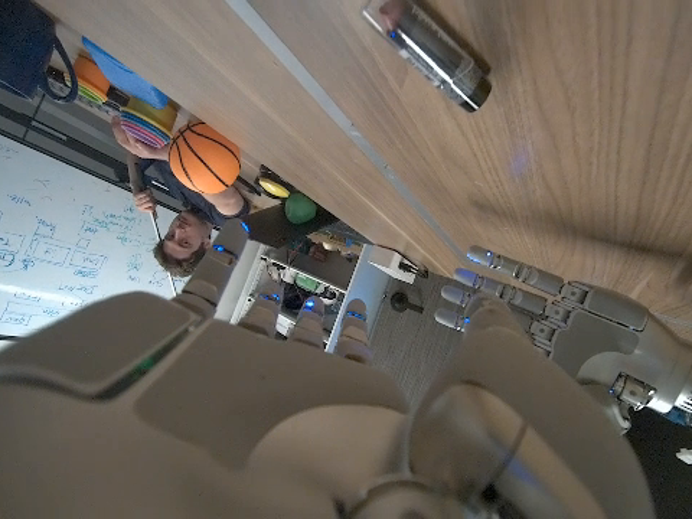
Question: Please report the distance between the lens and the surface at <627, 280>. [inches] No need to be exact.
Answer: 14

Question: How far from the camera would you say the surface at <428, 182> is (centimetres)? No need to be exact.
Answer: 34

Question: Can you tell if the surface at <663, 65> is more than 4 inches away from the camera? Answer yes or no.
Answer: Yes

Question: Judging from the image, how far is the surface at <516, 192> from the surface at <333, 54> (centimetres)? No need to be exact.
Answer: 19

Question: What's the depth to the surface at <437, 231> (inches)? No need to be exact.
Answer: 19

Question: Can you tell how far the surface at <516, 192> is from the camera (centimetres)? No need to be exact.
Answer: 28

